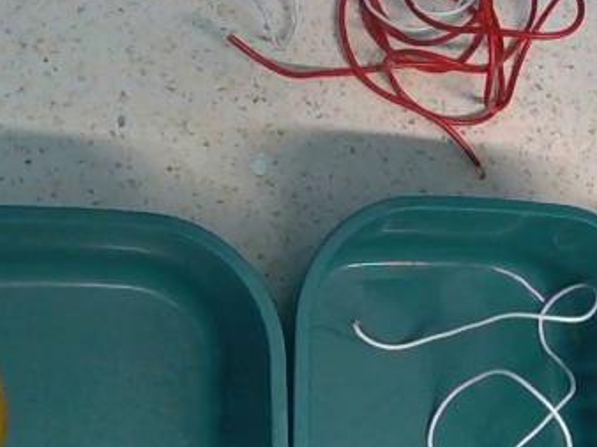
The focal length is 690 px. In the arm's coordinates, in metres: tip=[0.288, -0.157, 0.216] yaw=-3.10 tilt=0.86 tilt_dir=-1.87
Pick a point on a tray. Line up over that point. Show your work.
Tray: pixel (128, 327)
Where the gripper would land: (160, 383)
Error right in the picture ≈ -0.015 m
Error up in the picture ≈ 0.021 m
Picture right, in the arm's axes = (cos(yaw), sin(yaw)) = (cos(-3.10), sin(-3.10)) = (-0.999, -0.042)
Picture up, in the arm's axes = (-sin(yaw), cos(yaw)) = (0.042, -0.999)
Move = error right × picture right + error up × picture up = -0.015 × (-0.999, -0.042) + 0.021 × (0.042, -0.999) = (0.016, -0.020) m
New position = tip + move = (0.288, -0.157) + (0.016, -0.020) = (0.304, -0.177) m
Distance to move = √(0.016² + (-0.020)²) = 0.026 m
Lined up before the move (within 0.02 m)? 0.026 ≥ 0.02, so no
